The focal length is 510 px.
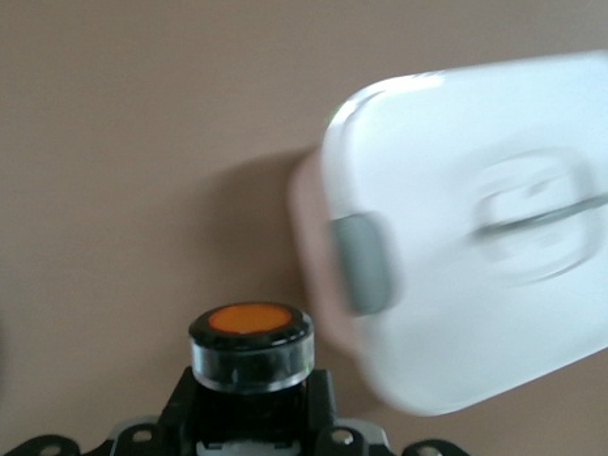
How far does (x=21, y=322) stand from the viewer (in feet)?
1.273

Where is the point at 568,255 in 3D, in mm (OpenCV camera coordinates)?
(207, 21, 403)

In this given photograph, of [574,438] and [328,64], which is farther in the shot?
[574,438]

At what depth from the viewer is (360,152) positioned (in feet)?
1.097

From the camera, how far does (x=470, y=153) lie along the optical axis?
0.369 m

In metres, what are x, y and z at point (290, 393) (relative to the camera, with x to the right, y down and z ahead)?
(-0.004, 0.044, 0.135)

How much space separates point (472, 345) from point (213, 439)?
0.890 feet

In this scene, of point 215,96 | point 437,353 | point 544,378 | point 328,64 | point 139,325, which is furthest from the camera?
point 544,378

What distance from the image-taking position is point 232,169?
18.06 inches

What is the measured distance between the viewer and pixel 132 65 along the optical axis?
16.95 inches

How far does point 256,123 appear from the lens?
470mm

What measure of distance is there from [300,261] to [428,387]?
0.178 m

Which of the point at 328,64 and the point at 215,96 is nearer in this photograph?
the point at 215,96

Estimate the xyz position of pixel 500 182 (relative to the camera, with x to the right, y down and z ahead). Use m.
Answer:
(0.145, -0.034, 0.379)

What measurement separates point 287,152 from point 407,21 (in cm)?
20.3

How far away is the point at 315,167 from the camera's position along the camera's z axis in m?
0.400

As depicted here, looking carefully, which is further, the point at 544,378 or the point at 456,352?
the point at 544,378

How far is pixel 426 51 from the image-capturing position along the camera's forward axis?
546mm

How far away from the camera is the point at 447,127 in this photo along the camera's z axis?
362mm

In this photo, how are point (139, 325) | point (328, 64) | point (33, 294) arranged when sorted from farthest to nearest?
1. point (328, 64)
2. point (139, 325)
3. point (33, 294)

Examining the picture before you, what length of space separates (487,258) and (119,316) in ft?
0.963

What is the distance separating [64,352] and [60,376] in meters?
0.020

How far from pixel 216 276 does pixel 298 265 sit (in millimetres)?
79
